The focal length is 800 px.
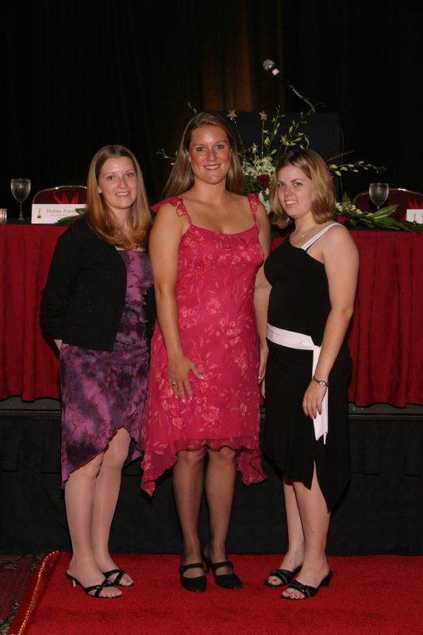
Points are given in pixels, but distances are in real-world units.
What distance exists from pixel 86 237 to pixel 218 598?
133cm

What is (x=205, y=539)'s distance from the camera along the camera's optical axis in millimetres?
3234

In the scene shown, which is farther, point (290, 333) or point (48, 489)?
point (48, 489)

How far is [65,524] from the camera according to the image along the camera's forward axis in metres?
3.21

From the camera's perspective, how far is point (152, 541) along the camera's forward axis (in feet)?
10.6

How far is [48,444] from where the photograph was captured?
318cm

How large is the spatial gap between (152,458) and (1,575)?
2.54ft

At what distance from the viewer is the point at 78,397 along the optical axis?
270cm

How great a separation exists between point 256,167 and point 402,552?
1.66m

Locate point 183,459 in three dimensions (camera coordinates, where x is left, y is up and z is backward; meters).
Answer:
(0.10, -0.50, -2.82)

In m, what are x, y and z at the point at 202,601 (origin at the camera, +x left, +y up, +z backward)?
(0.03, -0.98, -2.77)

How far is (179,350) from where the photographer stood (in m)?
2.68

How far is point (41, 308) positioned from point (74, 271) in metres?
0.18

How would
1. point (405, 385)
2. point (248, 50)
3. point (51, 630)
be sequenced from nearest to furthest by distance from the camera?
point (51, 630)
point (405, 385)
point (248, 50)

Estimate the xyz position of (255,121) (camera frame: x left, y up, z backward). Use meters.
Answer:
(-0.21, 0.92, -3.77)

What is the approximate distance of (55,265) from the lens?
2.67 metres

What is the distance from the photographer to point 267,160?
122 inches

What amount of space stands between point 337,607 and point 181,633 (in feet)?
1.85

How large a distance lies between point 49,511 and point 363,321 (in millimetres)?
1461

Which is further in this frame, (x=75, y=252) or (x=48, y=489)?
(x=48, y=489)

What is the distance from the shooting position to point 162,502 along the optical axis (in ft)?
10.6

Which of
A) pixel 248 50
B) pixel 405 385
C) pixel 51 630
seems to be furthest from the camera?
pixel 248 50
